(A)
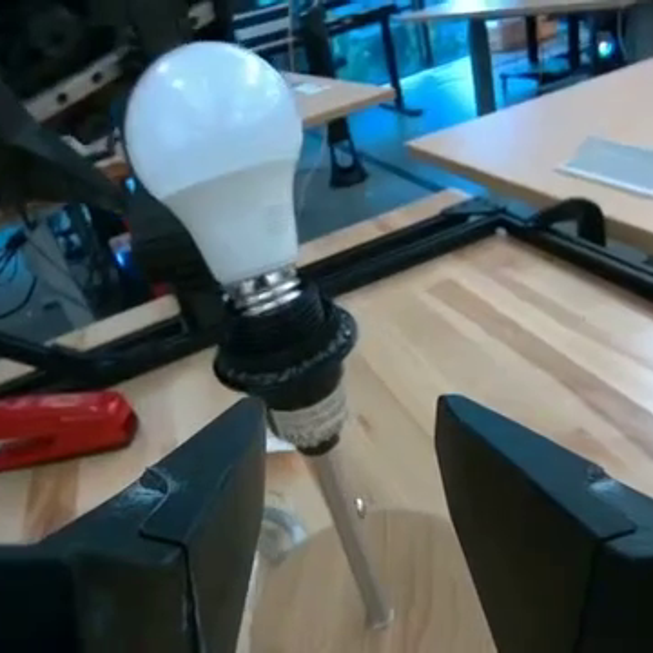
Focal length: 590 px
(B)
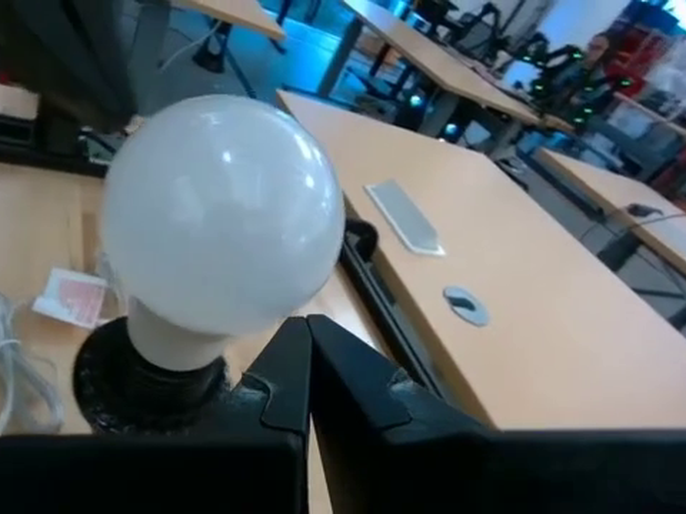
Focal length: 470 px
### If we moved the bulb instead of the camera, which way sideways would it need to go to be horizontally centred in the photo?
right

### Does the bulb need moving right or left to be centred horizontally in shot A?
right

